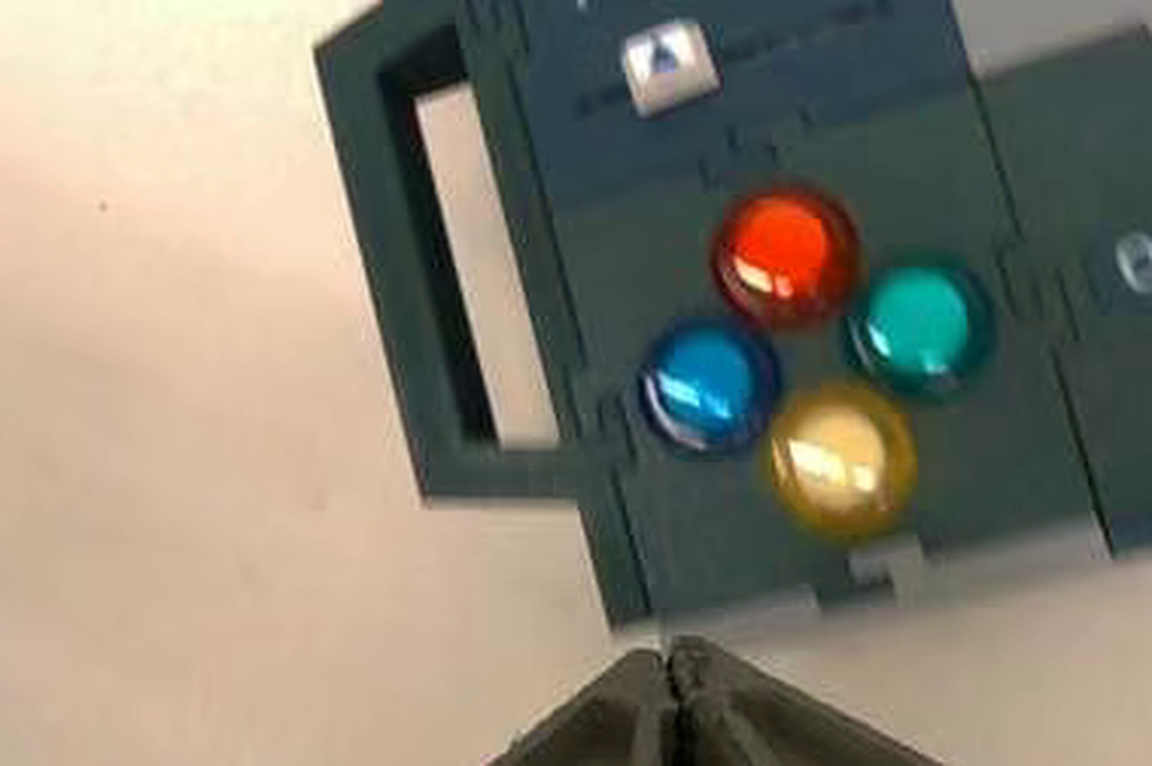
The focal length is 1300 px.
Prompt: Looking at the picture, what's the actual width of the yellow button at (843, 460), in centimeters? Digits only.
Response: 3.2

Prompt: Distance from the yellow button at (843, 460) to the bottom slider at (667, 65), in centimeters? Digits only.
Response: 9.4

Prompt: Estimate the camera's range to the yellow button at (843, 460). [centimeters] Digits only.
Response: 27.7

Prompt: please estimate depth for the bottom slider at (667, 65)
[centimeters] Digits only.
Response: 28.1

